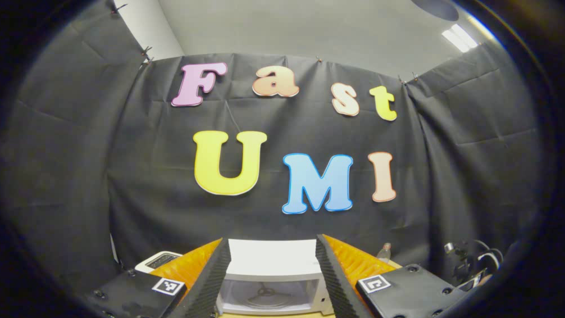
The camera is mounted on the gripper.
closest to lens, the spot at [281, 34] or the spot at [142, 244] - The spot at [142, 244].
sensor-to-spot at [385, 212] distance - 82.3 cm.
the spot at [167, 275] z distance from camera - 6.9 cm.
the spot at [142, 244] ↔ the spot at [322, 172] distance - 100.5 cm.
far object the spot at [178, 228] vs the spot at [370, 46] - The spot at [370, 46].
